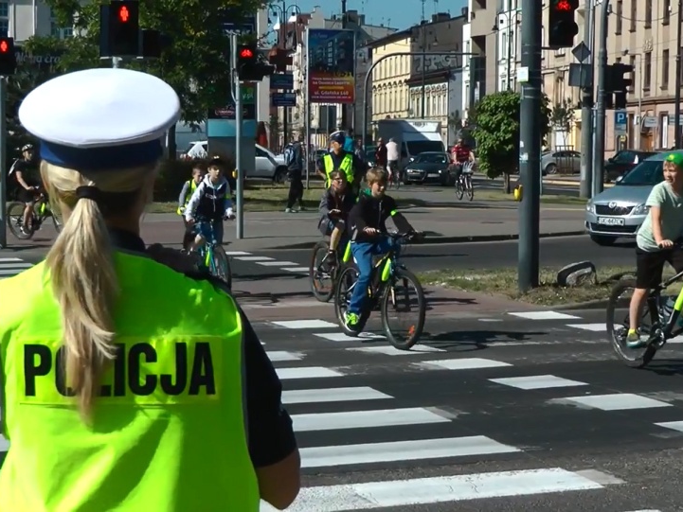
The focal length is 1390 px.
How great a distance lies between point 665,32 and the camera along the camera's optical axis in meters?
72.2

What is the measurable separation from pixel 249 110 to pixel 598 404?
131 ft

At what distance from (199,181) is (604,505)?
974cm

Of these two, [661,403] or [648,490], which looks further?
[661,403]

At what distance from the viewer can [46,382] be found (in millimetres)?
2196

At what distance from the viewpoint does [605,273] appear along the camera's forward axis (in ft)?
59.2

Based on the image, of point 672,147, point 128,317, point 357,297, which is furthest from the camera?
point 672,147

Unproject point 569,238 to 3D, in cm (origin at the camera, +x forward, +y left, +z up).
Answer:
(2607, -428, 32)

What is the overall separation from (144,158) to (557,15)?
14.5 m

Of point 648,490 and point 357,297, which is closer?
point 648,490

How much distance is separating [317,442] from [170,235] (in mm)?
17917

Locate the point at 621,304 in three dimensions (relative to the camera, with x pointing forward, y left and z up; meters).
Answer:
(11.00, -2.21, -0.38)

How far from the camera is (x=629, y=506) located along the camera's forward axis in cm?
638

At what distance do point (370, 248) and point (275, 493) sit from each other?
32.3 feet

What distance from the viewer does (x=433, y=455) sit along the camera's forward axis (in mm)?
7458

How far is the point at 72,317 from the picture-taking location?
2.16m

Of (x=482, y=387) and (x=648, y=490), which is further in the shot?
(x=482, y=387)

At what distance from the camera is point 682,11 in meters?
69.6

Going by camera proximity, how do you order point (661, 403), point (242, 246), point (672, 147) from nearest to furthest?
point (661, 403), point (242, 246), point (672, 147)

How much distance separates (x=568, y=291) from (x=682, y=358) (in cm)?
456

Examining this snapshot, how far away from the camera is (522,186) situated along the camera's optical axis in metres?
15.8

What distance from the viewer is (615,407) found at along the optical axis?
9004 millimetres

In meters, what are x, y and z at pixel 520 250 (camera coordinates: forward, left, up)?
(15.97, -2.05, 0.07)
